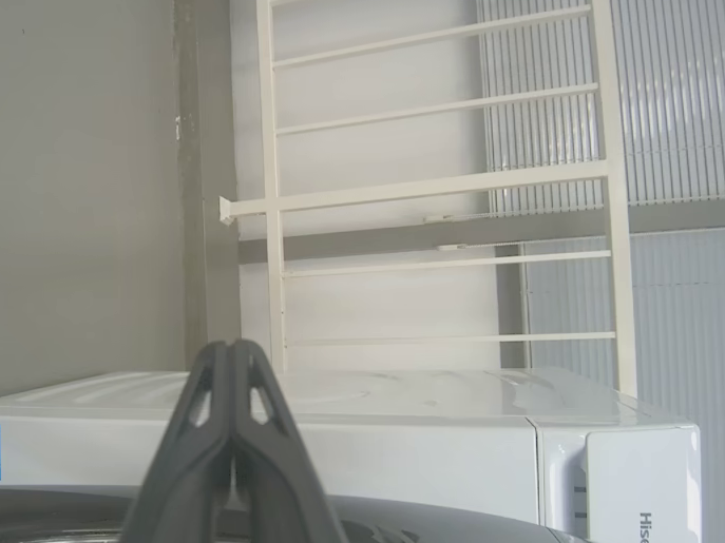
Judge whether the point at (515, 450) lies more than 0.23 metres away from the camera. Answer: yes
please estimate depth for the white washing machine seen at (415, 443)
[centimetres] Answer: Estimated at 46.9 centimetres.
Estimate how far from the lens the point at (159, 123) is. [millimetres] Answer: 1158 millimetres from the camera.
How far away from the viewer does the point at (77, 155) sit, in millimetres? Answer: Somewhere near 838 millimetres.
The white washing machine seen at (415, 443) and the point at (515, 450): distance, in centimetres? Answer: About 7.9 centimetres apart.
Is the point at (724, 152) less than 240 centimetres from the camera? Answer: yes
